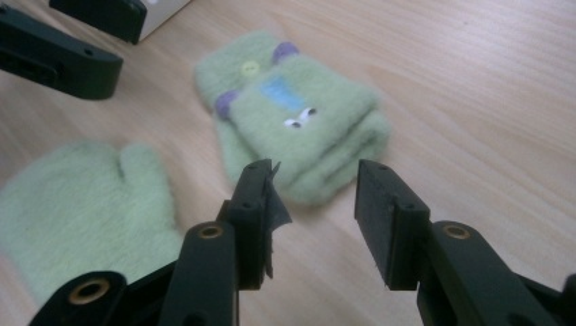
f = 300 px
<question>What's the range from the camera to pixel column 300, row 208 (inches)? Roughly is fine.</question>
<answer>That's 6 inches.</answer>
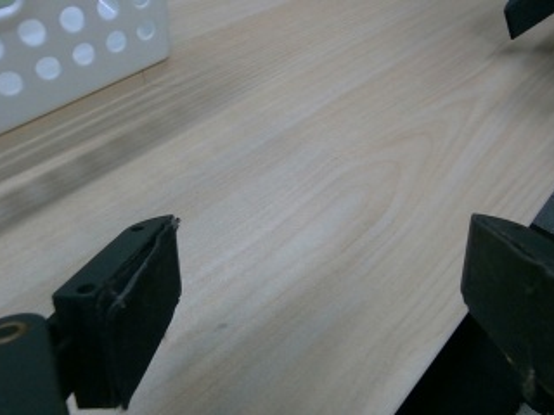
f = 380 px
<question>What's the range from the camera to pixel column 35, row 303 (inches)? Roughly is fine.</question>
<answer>That's 5 inches.</answer>
